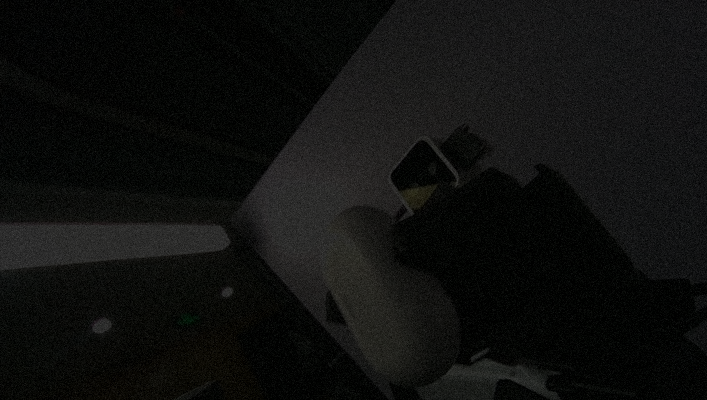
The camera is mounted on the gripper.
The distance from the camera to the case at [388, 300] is 0.4 feet.
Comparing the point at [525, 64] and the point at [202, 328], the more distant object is the point at [202, 328].
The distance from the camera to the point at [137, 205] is 7.5 feet.
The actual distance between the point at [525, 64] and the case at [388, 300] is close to 2.3 feet.
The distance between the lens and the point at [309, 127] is 2.7 feet.
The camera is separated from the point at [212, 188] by 9.1 feet.
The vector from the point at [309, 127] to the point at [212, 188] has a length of 7.1 feet.
